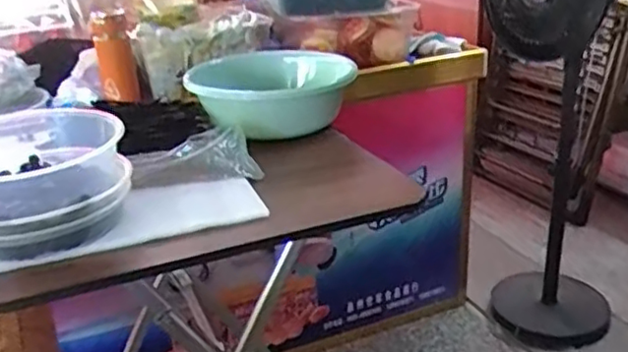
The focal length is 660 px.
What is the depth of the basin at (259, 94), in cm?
114.9
